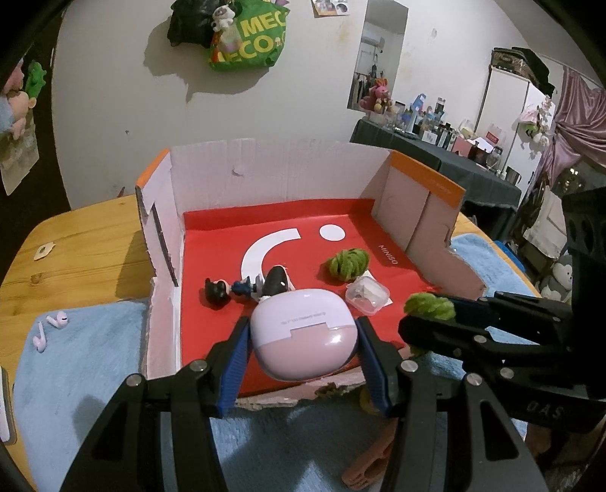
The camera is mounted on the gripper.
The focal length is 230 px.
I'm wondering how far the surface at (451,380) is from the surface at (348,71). Around 142.9 cm.
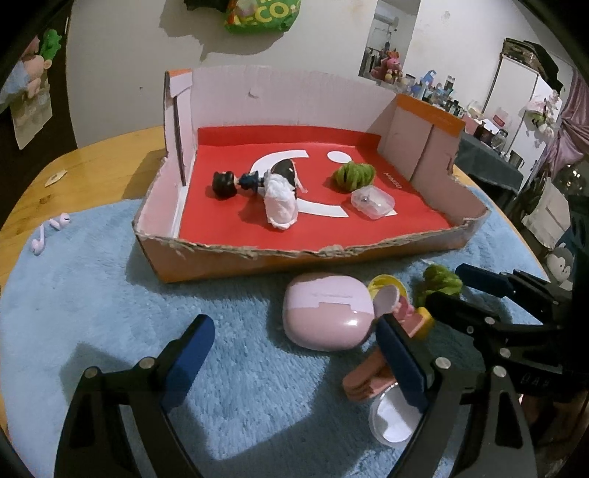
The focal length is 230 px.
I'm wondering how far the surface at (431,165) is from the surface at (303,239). Around 19.7 cm.
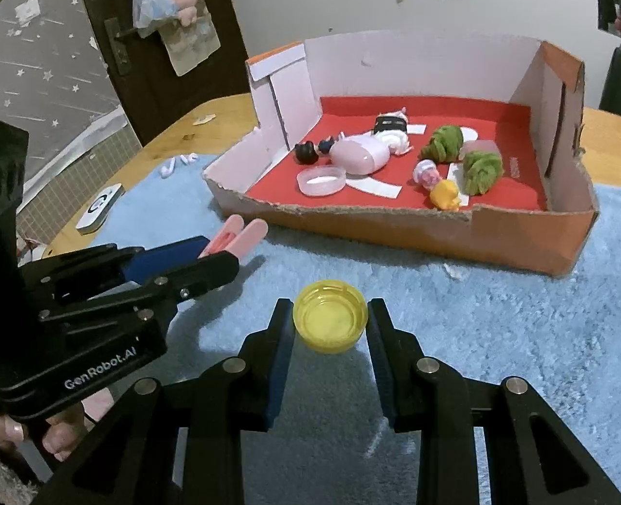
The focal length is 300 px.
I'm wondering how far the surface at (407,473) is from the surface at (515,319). Around 9.9 cm.
